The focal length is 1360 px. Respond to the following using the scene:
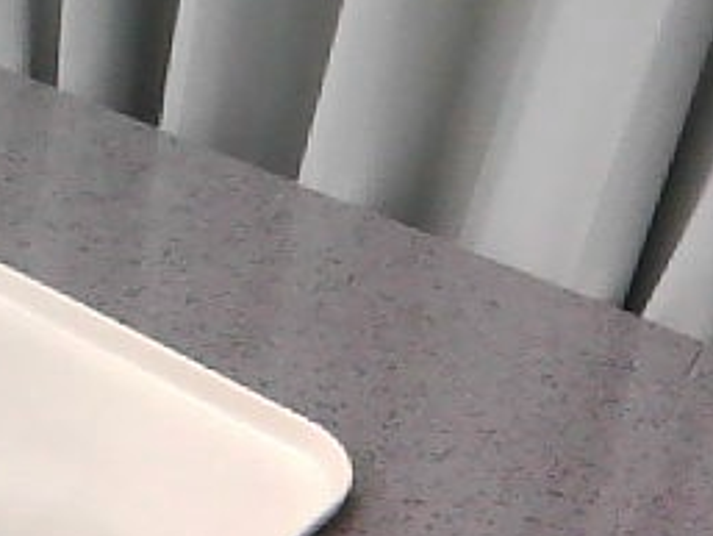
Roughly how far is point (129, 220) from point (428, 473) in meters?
0.210

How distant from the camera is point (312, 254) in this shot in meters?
0.661

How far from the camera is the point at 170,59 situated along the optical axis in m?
0.761

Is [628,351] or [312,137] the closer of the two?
[628,351]

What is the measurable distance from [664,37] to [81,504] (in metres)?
0.337

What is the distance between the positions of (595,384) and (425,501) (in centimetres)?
13.7

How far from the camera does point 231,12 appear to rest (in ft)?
2.410

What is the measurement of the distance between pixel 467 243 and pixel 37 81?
24.8 cm

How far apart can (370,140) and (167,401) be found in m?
0.237

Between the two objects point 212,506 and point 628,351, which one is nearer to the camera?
point 212,506

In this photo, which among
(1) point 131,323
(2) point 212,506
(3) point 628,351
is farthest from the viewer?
(3) point 628,351

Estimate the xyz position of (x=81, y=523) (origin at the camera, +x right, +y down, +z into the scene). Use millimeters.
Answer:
(-89, 84, 454)

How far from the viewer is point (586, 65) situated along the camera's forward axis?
0.656 m

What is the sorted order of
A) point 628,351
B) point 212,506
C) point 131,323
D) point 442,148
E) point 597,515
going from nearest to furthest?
1. point 212,506
2. point 597,515
3. point 131,323
4. point 628,351
5. point 442,148

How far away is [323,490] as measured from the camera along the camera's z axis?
492 millimetres

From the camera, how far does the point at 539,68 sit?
0.680m

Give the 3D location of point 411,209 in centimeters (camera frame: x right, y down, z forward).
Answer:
(3.0, -3.2, 74.2)

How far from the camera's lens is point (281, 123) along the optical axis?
77.0 centimetres

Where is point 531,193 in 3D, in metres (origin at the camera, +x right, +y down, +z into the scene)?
(0.090, -0.039, 0.701)

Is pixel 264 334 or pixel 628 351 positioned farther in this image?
pixel 628 351

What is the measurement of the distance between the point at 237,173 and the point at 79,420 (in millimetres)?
247

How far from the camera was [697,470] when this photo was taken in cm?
56.6

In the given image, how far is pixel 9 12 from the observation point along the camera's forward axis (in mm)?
774
